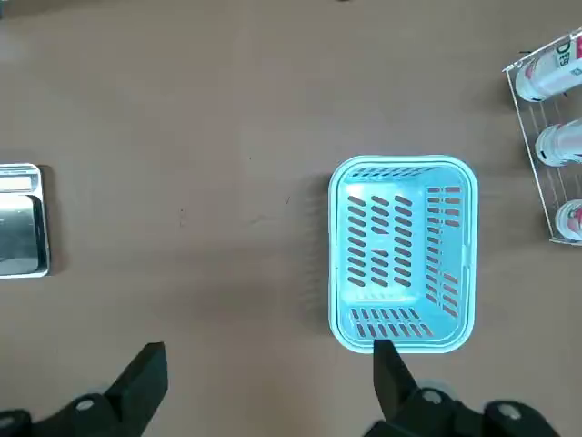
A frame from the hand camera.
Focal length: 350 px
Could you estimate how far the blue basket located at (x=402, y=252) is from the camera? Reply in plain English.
It's roughly 63.3 cm from the lens.

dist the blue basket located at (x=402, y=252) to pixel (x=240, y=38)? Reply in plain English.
That's roughly 47.4 cm.

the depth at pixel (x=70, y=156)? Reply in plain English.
Estimated at 63.6 cm.

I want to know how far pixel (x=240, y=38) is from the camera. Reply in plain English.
About 61.2 cm from the camera.

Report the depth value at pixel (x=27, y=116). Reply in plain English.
Around 63.3 cm.

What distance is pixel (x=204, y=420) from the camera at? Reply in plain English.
66.9 cm from the camera.

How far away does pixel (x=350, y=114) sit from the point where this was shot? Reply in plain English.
The depth is 61.7 cm.

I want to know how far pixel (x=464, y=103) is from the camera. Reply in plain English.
Looks like 61.0 cm.

